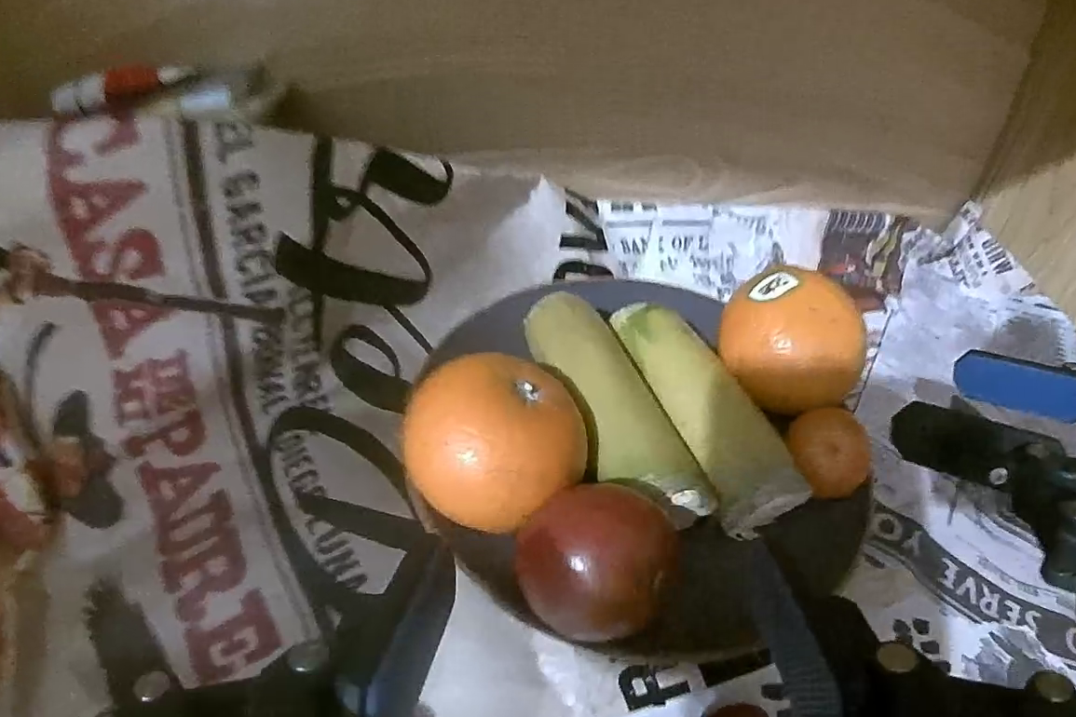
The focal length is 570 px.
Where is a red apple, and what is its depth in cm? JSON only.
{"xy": [595, 559], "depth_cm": 14.9}
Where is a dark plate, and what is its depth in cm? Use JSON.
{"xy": [813, 542], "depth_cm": 20.8}
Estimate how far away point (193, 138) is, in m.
0.133
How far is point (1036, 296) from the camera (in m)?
0.346
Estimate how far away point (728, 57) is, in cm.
27.7
